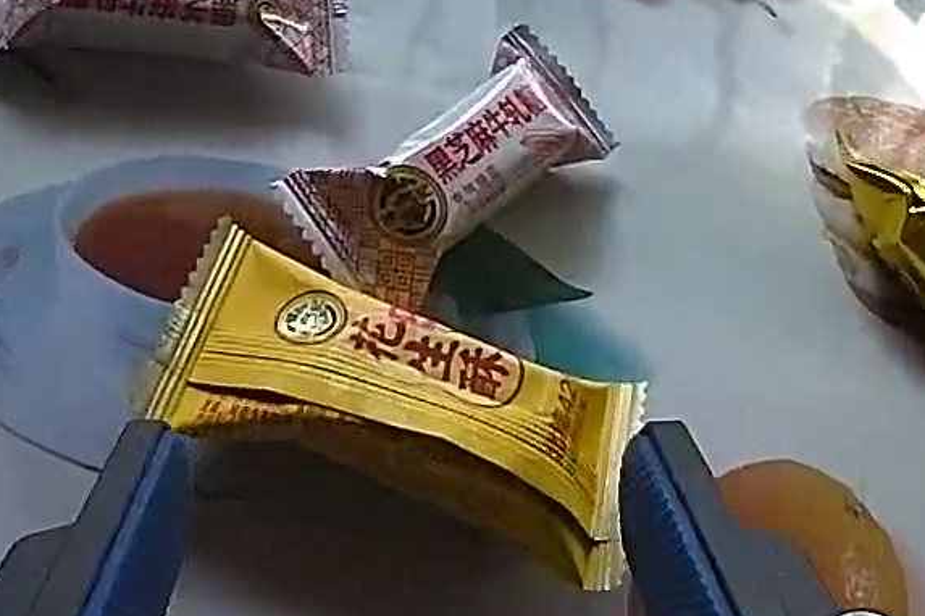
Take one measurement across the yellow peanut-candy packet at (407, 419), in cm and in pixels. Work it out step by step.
Real size ≈ 2.7 cm
Edges: (382, 483), (445, 324)
Size in the image = √((445 − 382)² + (483 − 324)²) = 171 px
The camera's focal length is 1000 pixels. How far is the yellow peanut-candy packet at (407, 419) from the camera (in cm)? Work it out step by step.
Depth = focal length × real size / size in the image = 1000 × 2.7 / 171 = 15.8 cm
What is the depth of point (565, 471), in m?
0.148
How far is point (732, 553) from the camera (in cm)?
8.7
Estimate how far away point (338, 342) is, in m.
0.152
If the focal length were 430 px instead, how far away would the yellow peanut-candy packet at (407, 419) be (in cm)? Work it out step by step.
Depth = focal length × real size / size in the image = 430 × 2.7 / 171 = 6.8 cm
